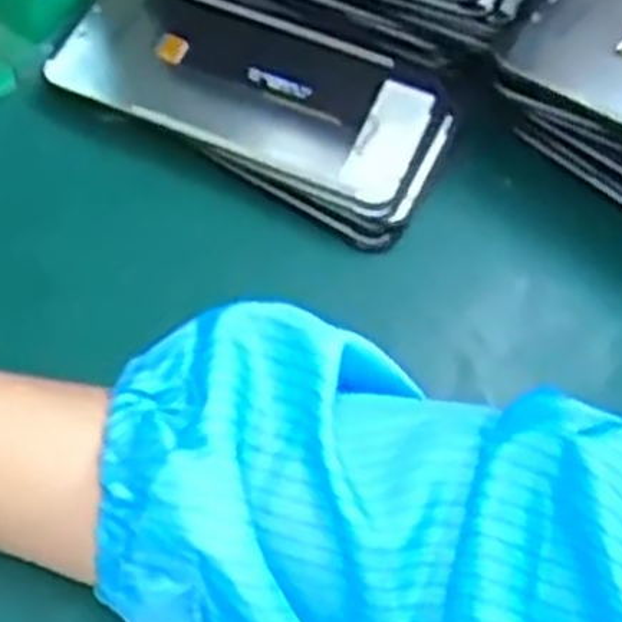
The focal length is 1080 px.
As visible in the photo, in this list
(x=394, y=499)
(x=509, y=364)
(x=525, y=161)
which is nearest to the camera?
(x=394, y=499)

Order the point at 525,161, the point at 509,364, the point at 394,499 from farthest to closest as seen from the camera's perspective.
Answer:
1. the point at 525,161
2. the point at 509,364
3. the point at 394,499

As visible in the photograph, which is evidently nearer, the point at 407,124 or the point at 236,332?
the point at 236,332

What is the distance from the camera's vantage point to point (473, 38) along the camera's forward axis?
0.449 metres

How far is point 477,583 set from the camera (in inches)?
11.45

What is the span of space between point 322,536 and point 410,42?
240 mm

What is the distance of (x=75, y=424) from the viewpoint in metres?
0.327

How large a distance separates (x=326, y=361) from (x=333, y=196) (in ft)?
0.415

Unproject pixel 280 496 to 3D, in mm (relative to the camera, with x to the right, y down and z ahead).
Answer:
(-9, 53, 310)

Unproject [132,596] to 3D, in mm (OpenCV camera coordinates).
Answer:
(-53, 84, 319)

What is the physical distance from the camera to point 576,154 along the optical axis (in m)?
0.454

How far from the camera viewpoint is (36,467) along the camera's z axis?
1.063 ft

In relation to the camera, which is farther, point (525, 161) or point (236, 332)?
point (525, 161)

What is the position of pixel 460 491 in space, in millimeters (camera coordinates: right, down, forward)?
(41, 50, 305)

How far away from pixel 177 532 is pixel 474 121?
9.56 inches

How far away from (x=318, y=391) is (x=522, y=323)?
0.498 feet

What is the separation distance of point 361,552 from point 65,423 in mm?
98

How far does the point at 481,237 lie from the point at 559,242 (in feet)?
0.107

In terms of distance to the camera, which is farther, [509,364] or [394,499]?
[509,364]

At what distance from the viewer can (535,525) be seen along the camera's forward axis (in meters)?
0.302

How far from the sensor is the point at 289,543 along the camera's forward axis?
309mm

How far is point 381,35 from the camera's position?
18.29 inches

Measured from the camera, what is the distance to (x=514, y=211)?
45.4 cm
